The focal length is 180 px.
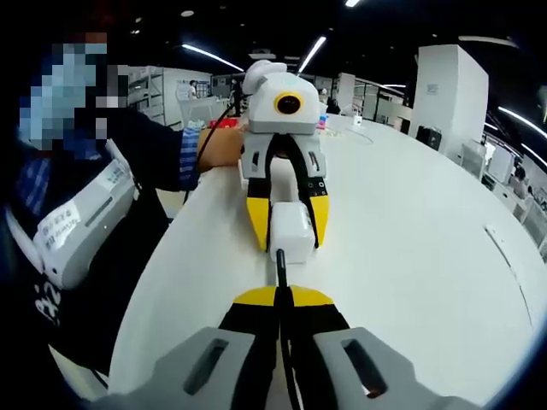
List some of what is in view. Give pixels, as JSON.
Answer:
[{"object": "black Type-C cable", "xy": [279, 272]}]

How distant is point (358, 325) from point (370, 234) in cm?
11.4

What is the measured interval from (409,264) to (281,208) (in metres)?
0.152

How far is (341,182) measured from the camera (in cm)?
29.9

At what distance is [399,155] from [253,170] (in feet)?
1.908

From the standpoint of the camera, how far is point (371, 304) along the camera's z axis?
12.3 cm

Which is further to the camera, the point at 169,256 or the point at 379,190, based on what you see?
the point at 379,190

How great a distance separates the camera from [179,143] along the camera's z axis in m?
0.283

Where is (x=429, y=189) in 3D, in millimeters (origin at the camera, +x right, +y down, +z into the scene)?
(345, -45, 324)

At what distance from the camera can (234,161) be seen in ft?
1.046

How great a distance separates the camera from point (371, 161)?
0.423 m

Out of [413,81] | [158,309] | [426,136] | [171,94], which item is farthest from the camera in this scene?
[171,94]

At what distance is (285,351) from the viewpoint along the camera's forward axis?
0.089 meters

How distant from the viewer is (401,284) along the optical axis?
13.5 centimetres

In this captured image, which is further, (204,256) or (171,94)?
(171,94)

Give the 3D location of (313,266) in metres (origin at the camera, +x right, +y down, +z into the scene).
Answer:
(0.027, 0.053, 0.156)

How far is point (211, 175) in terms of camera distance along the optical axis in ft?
0.973

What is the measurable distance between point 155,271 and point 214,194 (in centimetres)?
14.0
